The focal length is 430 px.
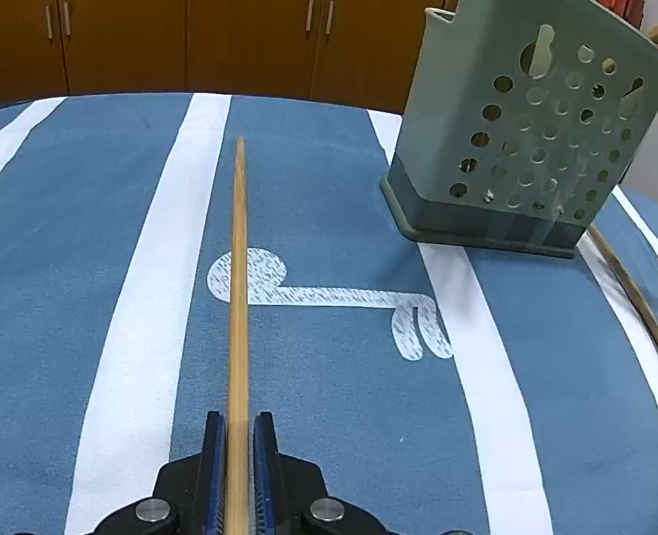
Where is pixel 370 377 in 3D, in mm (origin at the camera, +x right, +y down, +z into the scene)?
(16, 38, 150)

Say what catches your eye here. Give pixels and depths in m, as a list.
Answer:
- green perforated utensil holder (531, 138): 0.181 m
- long bamboo chopstick (238, 285): 0.159 m

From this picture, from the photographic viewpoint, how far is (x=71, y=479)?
0.098 metres

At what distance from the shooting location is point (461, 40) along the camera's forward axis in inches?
6.07

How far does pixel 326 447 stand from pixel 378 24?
1.319 meters

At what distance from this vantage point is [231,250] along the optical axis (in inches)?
6.91

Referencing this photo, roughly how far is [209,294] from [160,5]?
1201 millimetres

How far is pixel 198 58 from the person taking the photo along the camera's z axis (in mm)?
1143

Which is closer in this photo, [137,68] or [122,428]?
[122,428]

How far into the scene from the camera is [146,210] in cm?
19.1

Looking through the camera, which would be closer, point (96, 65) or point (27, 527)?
point (27, 527)

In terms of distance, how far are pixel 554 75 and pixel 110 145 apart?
0.240 meters

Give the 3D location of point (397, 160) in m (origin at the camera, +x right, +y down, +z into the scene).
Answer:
(0.039, -0.058, 0.229)

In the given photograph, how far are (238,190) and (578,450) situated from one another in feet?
0.644

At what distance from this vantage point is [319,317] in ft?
0.543

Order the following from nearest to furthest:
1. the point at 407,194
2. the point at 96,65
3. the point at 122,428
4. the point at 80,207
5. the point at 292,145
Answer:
the point at 122,428
the point at 80,207
the point at 407,194
the point at 292,145
the point at 96,65

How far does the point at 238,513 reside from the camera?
3.70 inches

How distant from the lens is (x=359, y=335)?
0.163 meters
